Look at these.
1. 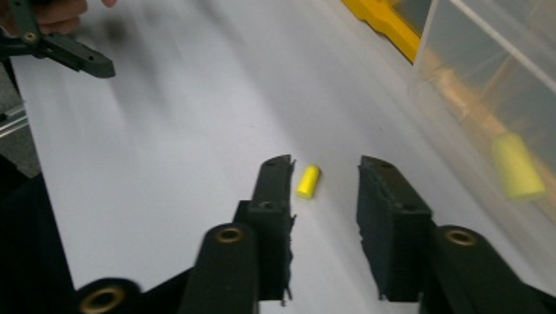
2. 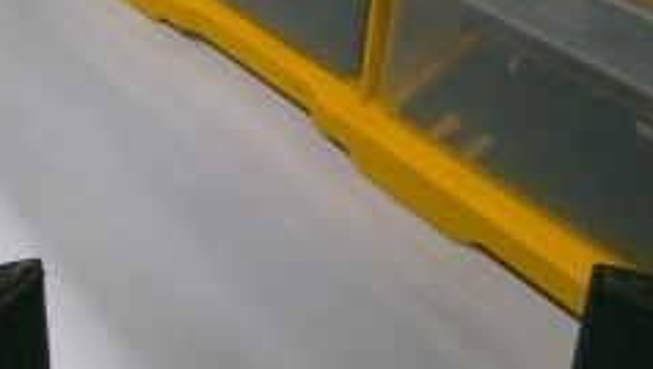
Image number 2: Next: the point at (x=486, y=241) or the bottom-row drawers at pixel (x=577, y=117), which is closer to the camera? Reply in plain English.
The bottom-row drawers at pixel (x=577, y=117), by the look of it.
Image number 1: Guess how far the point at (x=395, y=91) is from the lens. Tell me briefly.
Around 26.9 cm.
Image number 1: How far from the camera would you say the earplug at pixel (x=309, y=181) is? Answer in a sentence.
It's 24.1 cm away.
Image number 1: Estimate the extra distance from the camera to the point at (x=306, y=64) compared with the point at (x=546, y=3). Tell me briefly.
by 14.6 cm
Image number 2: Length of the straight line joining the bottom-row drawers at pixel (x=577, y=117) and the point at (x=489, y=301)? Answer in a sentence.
That's roughly 6.9 cm.
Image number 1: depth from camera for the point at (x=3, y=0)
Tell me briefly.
About 23.2 cm from the camera.
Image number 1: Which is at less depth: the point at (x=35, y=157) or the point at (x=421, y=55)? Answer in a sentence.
That would be the point at (x=421, y=55).
